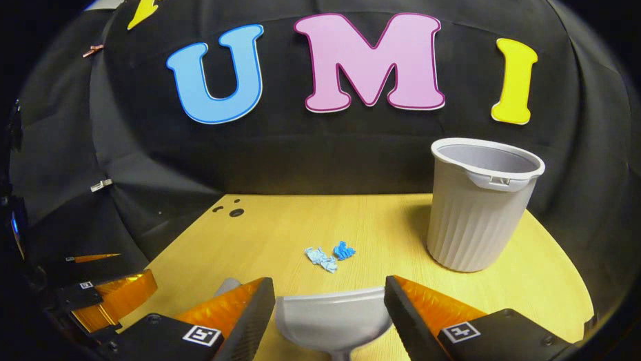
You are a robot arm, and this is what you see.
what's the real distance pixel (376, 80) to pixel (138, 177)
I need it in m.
0.898 m
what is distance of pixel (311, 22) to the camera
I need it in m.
0.411 m
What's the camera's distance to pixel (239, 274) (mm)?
429 mm
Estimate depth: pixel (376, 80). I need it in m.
0.484 m
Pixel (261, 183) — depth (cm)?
74.1 cm
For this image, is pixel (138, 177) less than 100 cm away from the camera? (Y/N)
Y
